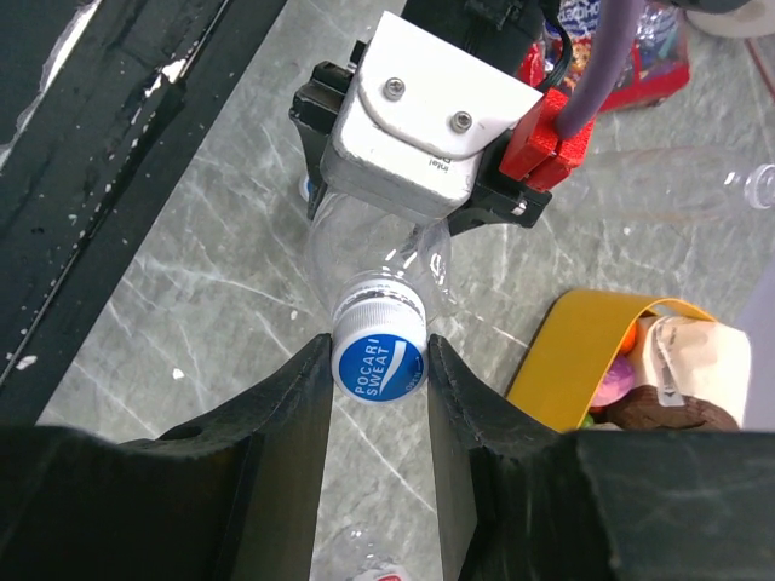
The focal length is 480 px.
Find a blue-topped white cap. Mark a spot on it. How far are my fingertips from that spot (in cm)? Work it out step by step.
Where the fingertips would meet: at (379, 347), depth ≈ 14.9 cm
Blue-topped white cap: at (380, 333), depth ≈ 13.2 cm
Forward = object depth − fingertip depth = 13.2 − 14.9 = -1.7 cm
Right of the fingertips ≈ 0.1 cm
Down from the fingertips ≈ -0.6 cm
Straight-line distance = √(forward² + right² + down²) = √((-1.7)² + 0.1² + (-0.6)²) = 1.8 cm
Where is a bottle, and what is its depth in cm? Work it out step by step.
Location: (682, 184)
Edges: (663, 149), (663, 222)
Apparent size = 222 − 149 = 73 px
Real size ≈ 6.0 cm
Distance from the camera = focal length × real size / apparent size = 480 × 6.0 / 73 = 39.5 cm
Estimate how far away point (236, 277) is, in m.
0.398
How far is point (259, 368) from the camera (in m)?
0.421
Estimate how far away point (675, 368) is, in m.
0.457
